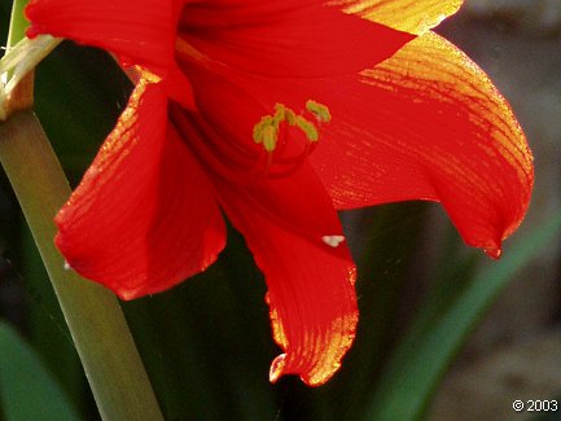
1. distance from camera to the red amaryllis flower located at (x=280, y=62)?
38.6 centimeters
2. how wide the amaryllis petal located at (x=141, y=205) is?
3.4 centimeters
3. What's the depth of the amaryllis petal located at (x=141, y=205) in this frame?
34.9 centimeters
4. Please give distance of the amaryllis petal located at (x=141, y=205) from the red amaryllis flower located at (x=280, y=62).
5.8 centimeters
